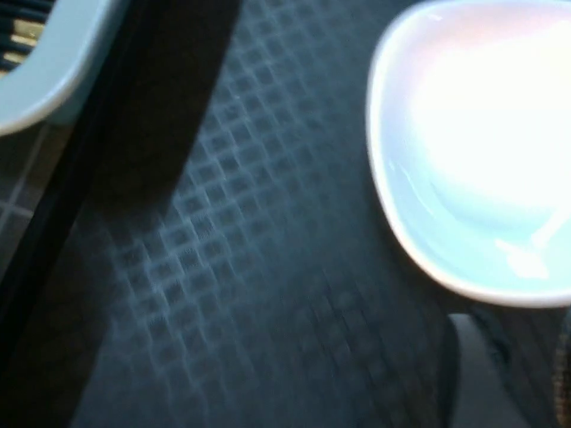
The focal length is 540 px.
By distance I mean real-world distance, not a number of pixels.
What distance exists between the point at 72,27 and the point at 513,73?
19.4cm

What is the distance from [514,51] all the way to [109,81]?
0.189 m

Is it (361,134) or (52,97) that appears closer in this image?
(52,97)

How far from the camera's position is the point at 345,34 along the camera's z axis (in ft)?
0.868

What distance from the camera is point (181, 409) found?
0.219 m

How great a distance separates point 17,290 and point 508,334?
206 millimetres

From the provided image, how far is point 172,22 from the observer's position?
26.4cm

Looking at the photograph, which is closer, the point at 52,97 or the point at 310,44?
the point at 52,97

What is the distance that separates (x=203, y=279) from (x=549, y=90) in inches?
7.15

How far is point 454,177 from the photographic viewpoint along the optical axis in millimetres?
238

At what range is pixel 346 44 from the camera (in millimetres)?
263

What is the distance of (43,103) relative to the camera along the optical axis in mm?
209

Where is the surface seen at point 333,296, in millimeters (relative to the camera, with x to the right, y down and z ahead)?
(21, 36, 232)

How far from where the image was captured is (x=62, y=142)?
0.798 ft

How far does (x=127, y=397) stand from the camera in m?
0.219

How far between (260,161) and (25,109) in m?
0.094

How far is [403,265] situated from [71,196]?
0.147 metres

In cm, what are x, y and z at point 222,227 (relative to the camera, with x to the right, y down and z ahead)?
(-2.7, 0.6, 23.9)

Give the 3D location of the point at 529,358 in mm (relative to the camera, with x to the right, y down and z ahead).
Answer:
(105, 63, 225)

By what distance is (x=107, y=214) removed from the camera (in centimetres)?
23.8
